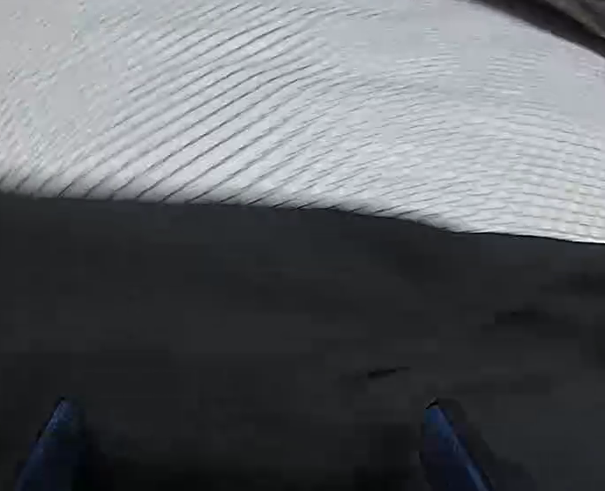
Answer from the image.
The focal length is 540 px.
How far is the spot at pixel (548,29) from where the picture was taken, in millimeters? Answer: 448 millimeters
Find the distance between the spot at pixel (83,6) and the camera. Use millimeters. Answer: 319 millimeters
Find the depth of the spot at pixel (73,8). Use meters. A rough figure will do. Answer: 0.32 meters
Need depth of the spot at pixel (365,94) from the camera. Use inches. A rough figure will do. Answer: 12 inches
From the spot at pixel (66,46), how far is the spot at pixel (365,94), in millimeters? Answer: 181 millimeters
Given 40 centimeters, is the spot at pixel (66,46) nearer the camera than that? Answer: yes
